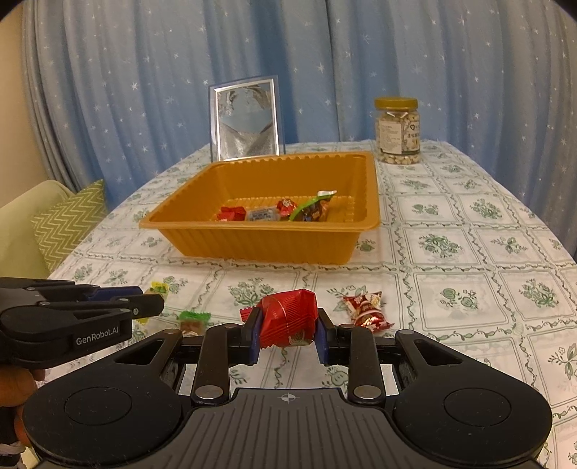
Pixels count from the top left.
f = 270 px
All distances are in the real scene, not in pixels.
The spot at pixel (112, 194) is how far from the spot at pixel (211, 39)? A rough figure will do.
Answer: 85 centimetres
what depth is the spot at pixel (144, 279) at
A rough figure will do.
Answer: 31 centimetres
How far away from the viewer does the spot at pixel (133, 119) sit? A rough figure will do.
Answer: 83 centimetres
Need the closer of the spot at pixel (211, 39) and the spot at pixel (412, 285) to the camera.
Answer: the spot at pixel (412, 285)
